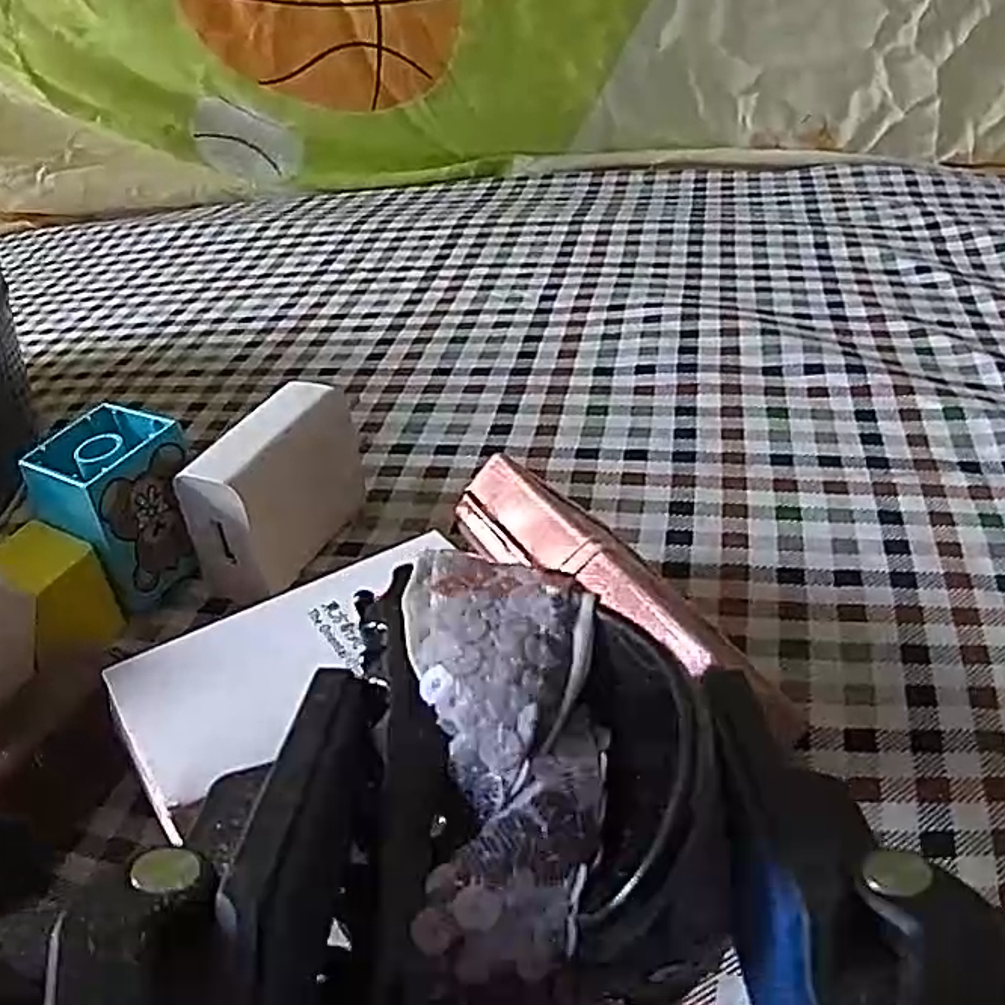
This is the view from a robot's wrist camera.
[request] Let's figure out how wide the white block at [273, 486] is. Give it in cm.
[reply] ~3.8cm
